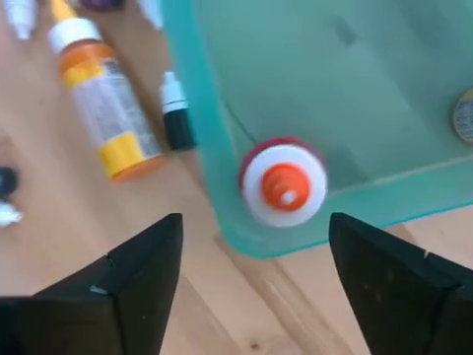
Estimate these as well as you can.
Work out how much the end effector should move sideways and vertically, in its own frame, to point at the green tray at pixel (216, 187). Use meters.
left: 0.021 m, then down: 0.023 m

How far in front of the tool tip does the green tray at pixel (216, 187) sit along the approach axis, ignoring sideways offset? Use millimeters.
~94 mm

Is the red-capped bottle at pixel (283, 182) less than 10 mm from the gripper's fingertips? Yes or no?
no

